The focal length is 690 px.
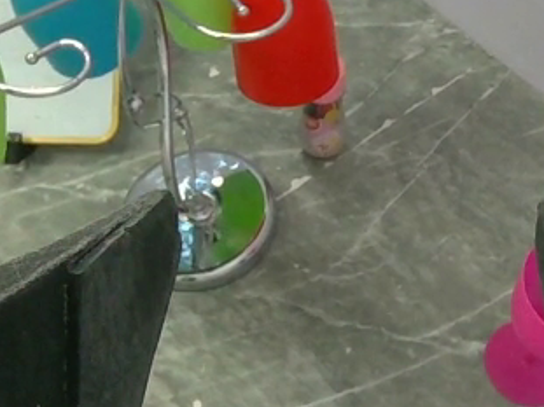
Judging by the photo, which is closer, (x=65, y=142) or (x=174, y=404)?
(x=174, y=404)

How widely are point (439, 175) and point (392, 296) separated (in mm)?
142

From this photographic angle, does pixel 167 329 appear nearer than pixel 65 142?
Yes

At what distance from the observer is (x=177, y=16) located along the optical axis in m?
0.471

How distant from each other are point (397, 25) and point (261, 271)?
0.353m

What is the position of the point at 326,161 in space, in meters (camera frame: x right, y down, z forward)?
(0.057, -0.044, 0.714)

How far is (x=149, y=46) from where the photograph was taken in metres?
0.811

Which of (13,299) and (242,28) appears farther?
(242,28)

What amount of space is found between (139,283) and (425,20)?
751 mm

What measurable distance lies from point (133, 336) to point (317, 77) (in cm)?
41.3

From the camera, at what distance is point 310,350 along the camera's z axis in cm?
61.4

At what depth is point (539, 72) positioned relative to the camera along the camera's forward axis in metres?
0.721

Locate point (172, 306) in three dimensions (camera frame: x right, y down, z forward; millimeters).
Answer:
(-85, 90, 646)

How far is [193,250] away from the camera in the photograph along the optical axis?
2.141ft

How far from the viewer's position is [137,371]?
0.423 ft

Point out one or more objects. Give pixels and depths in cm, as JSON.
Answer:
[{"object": "small bottle", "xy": [322, 128], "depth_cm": 67.1}]

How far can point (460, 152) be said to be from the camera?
0.706 m

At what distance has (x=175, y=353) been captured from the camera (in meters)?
0.623
